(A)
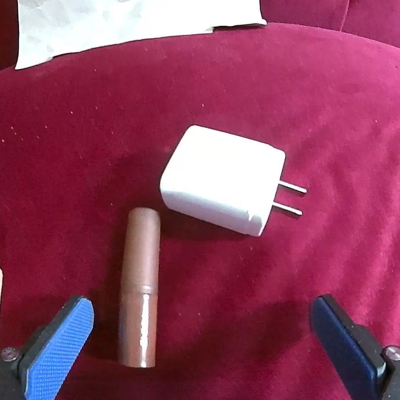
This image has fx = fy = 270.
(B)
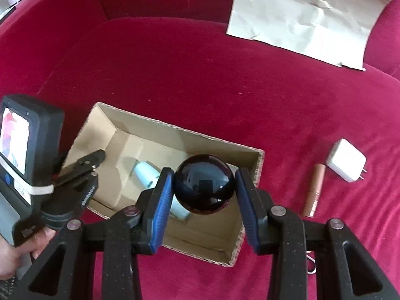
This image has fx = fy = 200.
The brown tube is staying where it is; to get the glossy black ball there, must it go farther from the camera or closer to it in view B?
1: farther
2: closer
1
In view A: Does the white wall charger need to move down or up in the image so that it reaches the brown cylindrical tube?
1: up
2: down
2
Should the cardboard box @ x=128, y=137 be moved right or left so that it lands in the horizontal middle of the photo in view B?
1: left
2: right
2
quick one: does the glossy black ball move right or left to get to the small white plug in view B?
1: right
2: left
1
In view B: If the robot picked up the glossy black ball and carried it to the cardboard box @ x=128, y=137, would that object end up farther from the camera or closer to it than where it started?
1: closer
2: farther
2
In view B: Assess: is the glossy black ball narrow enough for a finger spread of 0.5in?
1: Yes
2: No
2
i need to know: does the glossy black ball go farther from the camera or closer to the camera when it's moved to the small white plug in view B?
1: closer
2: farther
2
